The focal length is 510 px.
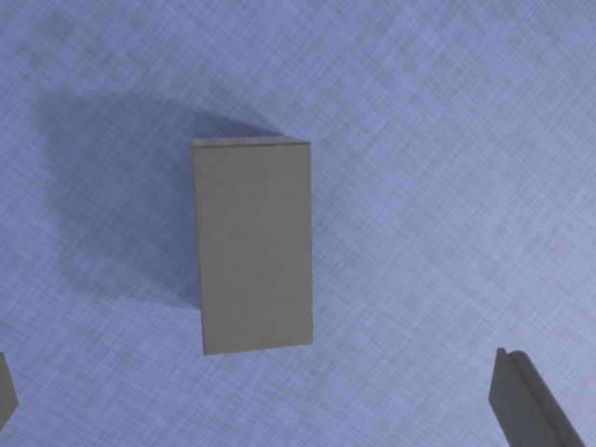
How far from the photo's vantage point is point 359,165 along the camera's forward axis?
0.694 feet

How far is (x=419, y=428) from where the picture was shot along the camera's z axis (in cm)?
24.6

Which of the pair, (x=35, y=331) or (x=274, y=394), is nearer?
(x=35, y=331)

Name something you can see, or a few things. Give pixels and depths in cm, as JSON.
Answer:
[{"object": "box", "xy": [253, 242], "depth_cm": 16.7}]

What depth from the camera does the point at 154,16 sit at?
0.184m

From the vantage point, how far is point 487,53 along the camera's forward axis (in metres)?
0.212

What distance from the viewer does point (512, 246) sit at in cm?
23.5

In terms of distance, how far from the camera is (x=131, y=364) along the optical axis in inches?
8.26

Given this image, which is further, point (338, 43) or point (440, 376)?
point (440, 376)

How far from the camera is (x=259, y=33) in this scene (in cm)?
19.2

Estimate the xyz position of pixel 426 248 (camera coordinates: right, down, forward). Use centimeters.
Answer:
(5.6, 1.1, 22.6)

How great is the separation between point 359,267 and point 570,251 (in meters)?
0.104

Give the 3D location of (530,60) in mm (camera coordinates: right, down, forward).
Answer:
(98, -69, 217)

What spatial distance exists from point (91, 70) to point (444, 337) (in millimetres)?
186

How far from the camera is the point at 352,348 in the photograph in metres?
0.229

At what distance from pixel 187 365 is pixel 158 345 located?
1.5cm

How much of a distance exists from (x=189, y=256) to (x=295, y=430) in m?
0.095
